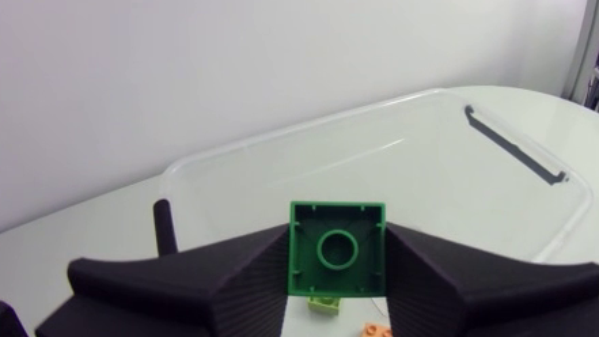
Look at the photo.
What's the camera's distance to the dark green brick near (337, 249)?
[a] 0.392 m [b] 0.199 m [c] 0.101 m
c
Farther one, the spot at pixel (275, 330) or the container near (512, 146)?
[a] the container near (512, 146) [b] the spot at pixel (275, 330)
a
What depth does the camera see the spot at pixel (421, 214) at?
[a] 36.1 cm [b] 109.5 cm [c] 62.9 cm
a
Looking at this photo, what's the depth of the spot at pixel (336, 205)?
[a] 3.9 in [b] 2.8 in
a
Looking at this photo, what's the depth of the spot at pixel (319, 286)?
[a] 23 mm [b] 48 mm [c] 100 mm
c
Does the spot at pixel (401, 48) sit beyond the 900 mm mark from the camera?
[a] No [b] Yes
a
